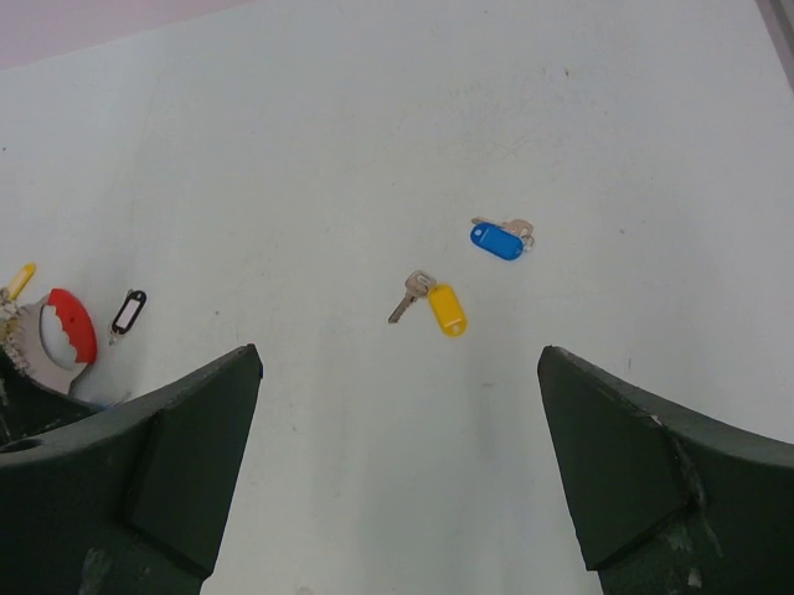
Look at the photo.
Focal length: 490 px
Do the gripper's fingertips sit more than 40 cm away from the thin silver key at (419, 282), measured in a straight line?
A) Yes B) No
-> B) No
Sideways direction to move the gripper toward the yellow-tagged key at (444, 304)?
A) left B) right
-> B) right
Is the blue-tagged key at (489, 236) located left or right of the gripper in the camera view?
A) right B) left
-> A) right
